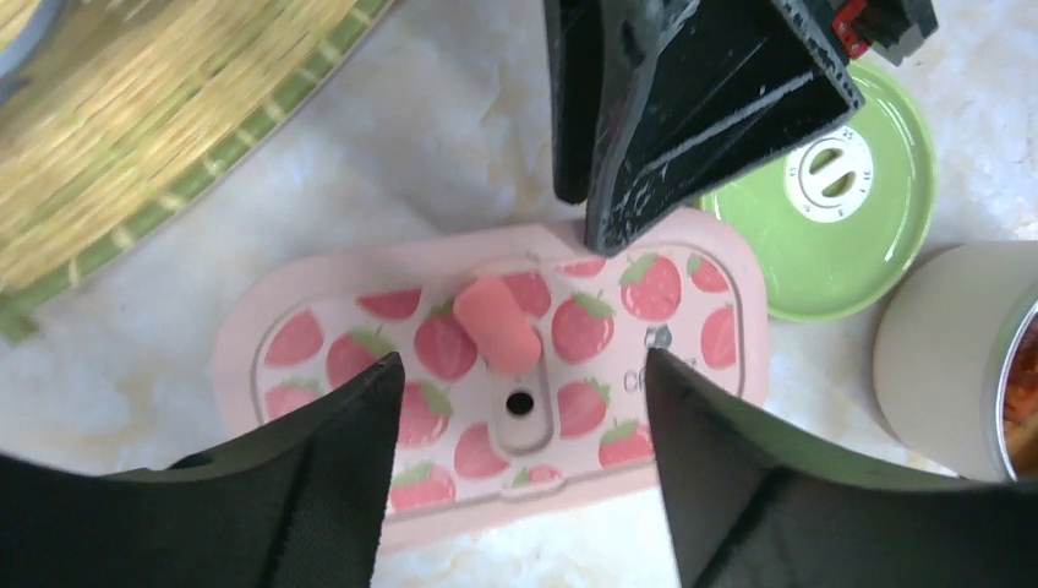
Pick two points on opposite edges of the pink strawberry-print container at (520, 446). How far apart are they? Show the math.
Actual span ≈ 10.1 cm
Edge pixels: (473, 234), (517, 517)
Apparent span = √((517 − 473)² + (517 − 234)²) = 286 px
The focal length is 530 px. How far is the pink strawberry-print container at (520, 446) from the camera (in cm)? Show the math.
Depth = focal length × actual span / apparent span = 530 × 10.1 / 286 = 18.7 cm
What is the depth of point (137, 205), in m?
0.189
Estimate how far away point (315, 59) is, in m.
0.193
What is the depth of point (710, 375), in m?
0.193
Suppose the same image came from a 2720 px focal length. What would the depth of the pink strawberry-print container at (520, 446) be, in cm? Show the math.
Depth = focal length × actual span / apparent span = 2720 × 10.1 / 286 = 96.1 cm
